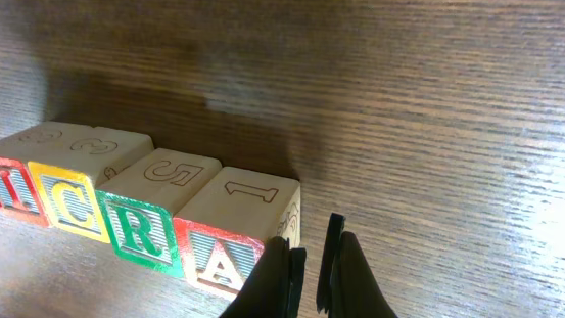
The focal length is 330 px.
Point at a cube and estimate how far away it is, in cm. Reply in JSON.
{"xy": [147, 193], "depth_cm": 10.4}
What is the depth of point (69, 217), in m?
0.119
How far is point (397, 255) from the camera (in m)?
0.115
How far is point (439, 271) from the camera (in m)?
0.112
